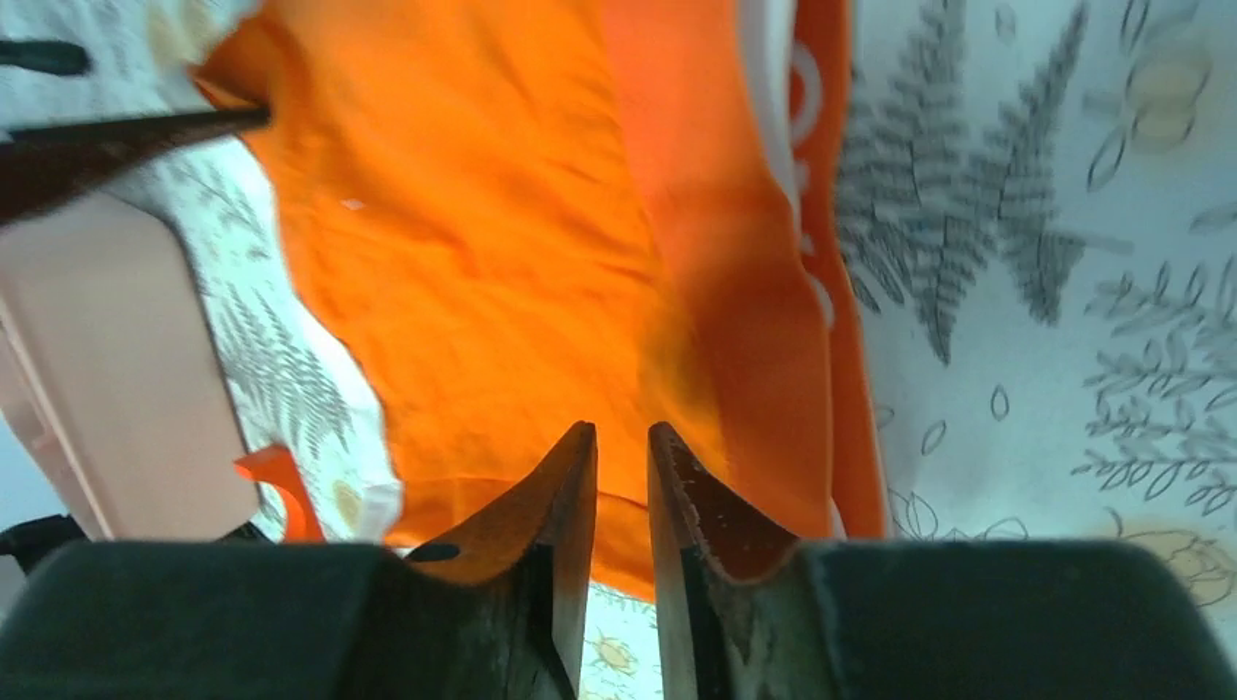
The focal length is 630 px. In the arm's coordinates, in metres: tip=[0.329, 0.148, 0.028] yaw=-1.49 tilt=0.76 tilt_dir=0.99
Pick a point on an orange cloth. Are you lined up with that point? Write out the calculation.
Orange cloth: at (530, 309)
Where the gripper would land, going straight down: (669, 400)
Offset right in the picture ≈ -0.046 m
Offset up in the picture ≈ 0.016 m
Picture right, in the arm's axes = (cos(yaw), sin(yaw)) = (cos(-1.49), sin(-1.49)) = (0.081, -0.997)
Picture up, in the arm's axes = (-sin(yaw), cos(yaw)) = (0.997, 0.081)
Move = offset right × picture right + offset up × picture up = -0.046 × (0.081, -0.997) + 0.016 × (0.997, 0.081) = (0.012, 0.047) m
New position = tip + move = (0.329, 0.148) + (0.012, 0.047) = (0.341, 0.195) m
Distance to move = √(0.012² + 0.047²) = 0.049 m
Lined up (within 0.02 m)? 0.049 ≥ 0.02, so no
